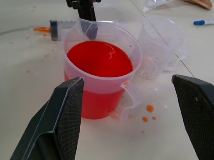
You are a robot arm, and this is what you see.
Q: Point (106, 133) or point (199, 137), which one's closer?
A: Point (199, 137).
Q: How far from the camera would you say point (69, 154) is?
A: 7.0 centimeters.
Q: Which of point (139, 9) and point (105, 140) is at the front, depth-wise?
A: Point (105, 140).
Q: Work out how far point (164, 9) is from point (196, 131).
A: 49.5 centimeters.
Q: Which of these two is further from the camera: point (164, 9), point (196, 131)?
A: Point (164, 9).
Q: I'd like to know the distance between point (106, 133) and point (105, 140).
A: 0.9 centimeters.
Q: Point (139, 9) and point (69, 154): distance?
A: 46.9 centimeters.
